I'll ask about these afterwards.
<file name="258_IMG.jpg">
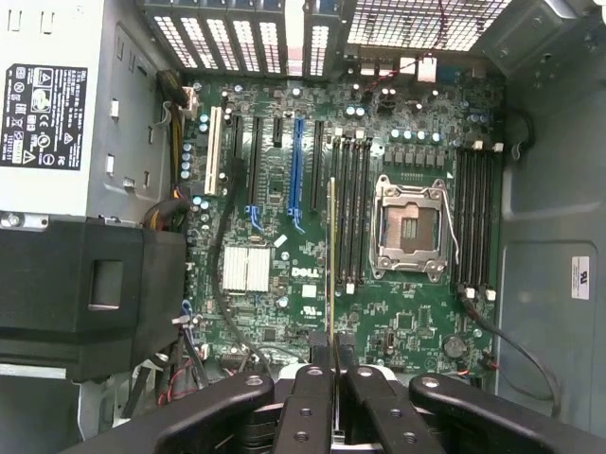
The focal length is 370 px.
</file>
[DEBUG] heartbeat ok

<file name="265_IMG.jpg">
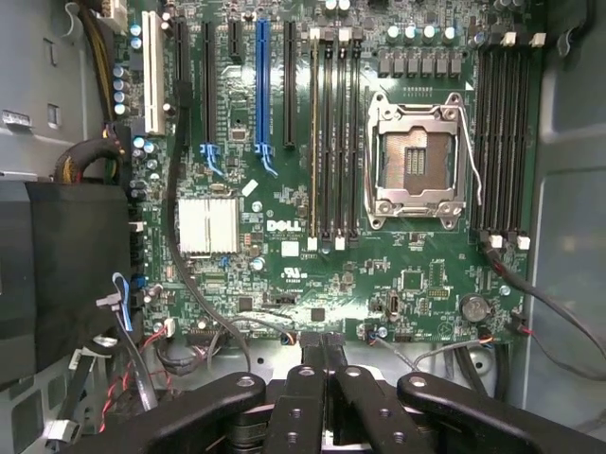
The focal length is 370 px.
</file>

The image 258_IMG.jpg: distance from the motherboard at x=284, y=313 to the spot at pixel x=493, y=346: 211 mm
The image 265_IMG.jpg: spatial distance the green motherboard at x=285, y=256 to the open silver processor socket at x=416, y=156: 127 mm
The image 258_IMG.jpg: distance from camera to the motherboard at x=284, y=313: 369 mm
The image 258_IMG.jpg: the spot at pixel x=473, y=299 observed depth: 367 mm
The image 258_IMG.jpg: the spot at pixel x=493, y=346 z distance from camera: 370 mm
